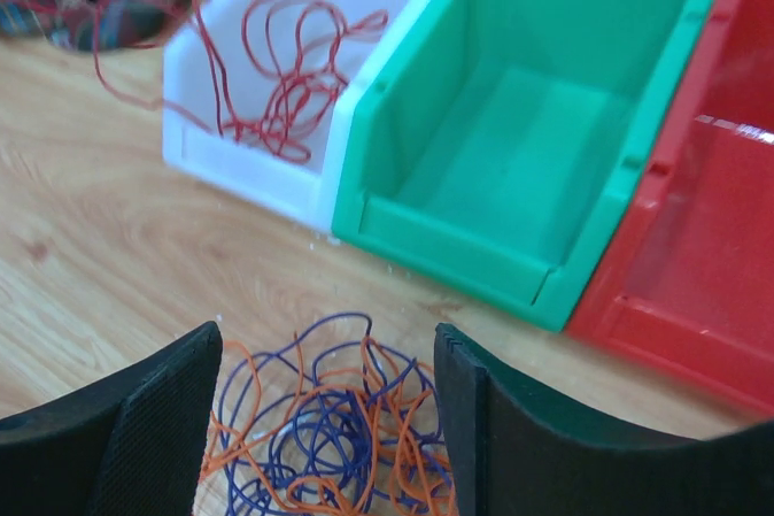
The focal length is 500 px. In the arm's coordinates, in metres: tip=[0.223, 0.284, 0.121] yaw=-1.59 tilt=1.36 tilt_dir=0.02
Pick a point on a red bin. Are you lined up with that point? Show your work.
Red bin: at (709, 301)
Spot straight below the gripper: (370, 412)
Gap right in the image ≈ 0.167 m
Gap up in the image ≈ 0.048 m
Image right, in the arm's axes = (cos(yaw), sin(yaw)) = (cos(-1.59), sin(-1.59)) = (-0.019, -1.000)
Image up, in the arm's axes = (-sin(yaw), cos(yaw)) = (1.000, -0.019)
Move = gap right * image right + gap up * image up = 0.167 * (-0.019, -1.000) + 0.048 * (1.000, -0.019) = (0.045, -0.168) m
New position = tip + move = (0.223, 0.284) + (0.045, -0.168) = (0.268, 0.116) m
Distance to move = sqrt(0.045^2 + (-0.168)^2) = 0.174 m
Lined up (within 0.02 m)? 0.174 >= 0.02, so no
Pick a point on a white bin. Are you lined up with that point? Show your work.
White bin: at (293, 189)
Spot straight below the gripper: (370, 412)
Gap right in the image ≈ -0.034 m
Gap up in the image ≈ 0.108 m
Image right, in the arm's axes = (cos(yaw), sin(yaw)) = (cos(-1.59), sin(-1.59)) = (-0.019, -1.000)
Image up, in the arm's axes = (-sin(yaw), cos(yaw)) = (1.000, -0.019)
Move = gap right * image right + gap up * image up = -0.034 * (-0.019, -1.000) + 0.108 * (1.000, -0.019) = (0.109, 0.032) m
New position = tip + move = (0.223, 0.284) + (0.109, 0.032) = (0.332, 0.316) m
Distance to move = sqrt(0.109^2 + 0.032^2) = 0.114 m
Lined up (within 0.02 m)? 0.114 >= 0.02, so no
